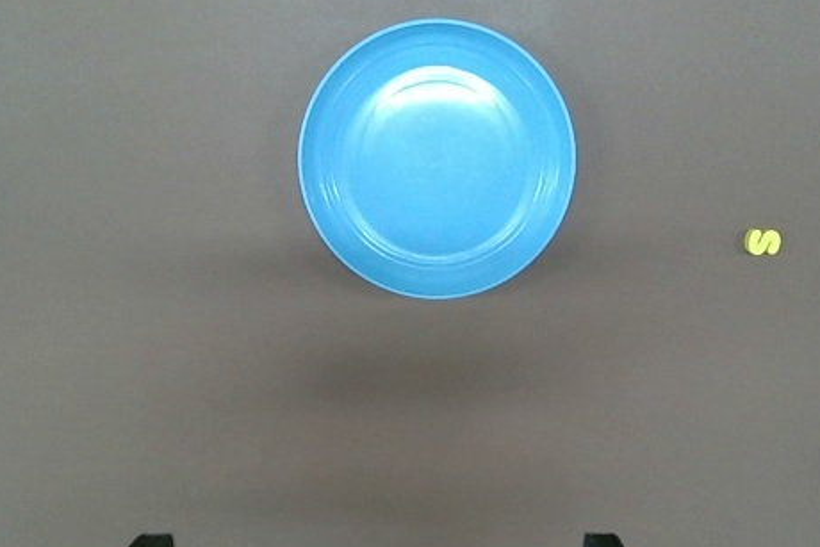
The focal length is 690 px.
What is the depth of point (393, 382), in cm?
55.9
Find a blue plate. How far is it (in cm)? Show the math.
Pixel: (441, 155)
Edges: (437, 20), (437, 298)
Size in the image = 298 - 20 = 278 px
Actual size ≈ 19.7 cm
Depth = focal length · actual size / size in the image = 690 · 19.7 / 278 = 48.9 cm
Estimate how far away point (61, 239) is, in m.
0.530
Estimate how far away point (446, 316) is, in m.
0.545
